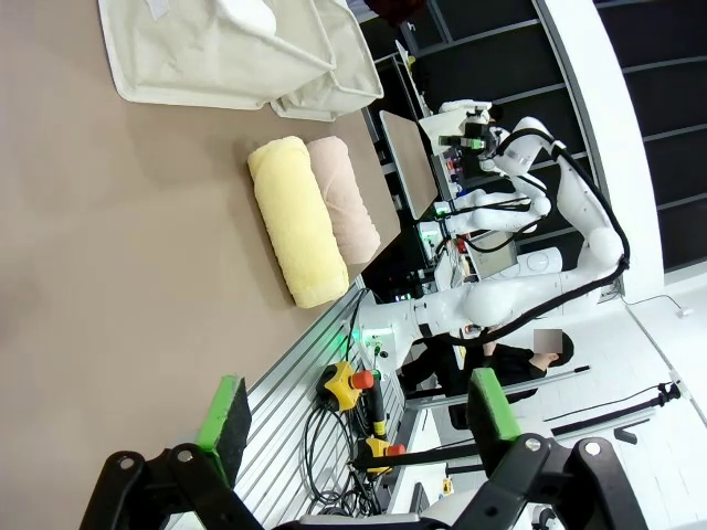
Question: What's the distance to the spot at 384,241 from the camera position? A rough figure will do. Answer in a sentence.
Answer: The depth of the spot at 384,241 is 97 centimeters.

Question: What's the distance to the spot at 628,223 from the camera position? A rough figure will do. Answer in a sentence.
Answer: The depth of the spot at 628,223 is 405 centimeters.

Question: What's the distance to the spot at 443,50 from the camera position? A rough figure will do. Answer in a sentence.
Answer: The depth of the spot at 443,50 is 414 centimeters.

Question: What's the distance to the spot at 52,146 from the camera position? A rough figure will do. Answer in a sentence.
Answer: The depth of the spot at 52,146 is 24 centimeters.

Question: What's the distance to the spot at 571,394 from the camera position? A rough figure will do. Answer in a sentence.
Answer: The depth of the spot at 571,394 is 323 centimeters.

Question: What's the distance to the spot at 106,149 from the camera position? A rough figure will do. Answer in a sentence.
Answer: The depth of the spot at 106,149 is 29 centimeters.

